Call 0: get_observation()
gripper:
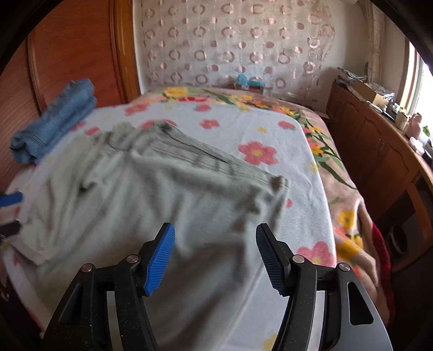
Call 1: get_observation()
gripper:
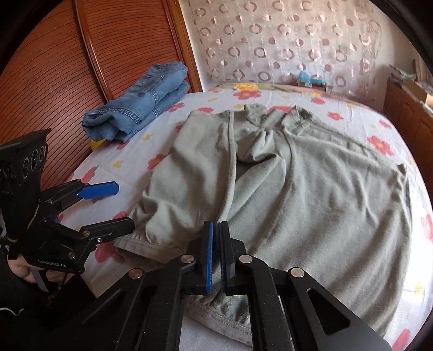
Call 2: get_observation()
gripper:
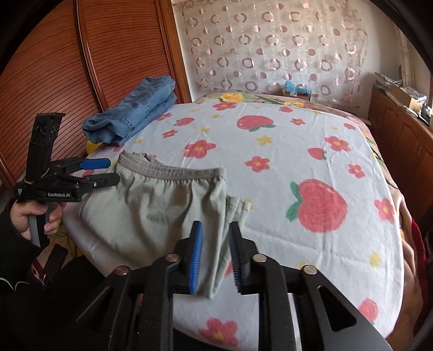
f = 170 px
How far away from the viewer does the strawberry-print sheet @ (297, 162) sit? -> It's 21.3 centimetres away.
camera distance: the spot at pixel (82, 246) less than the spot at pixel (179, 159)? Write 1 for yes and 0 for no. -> 1
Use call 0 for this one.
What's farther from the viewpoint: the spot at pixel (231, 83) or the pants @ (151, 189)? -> The spot at pixel (231, 83) is the more distant one.
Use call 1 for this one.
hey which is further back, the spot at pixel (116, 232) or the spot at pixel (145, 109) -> It's the spot at pixel (145, 109).
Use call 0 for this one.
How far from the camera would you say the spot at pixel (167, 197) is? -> Depth: 17.4 centimetres.
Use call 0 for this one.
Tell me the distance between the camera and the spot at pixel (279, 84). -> I'd estimate 151.9 centimetres.
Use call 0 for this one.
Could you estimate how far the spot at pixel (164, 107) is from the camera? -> The depth is 32.5 centimetres.
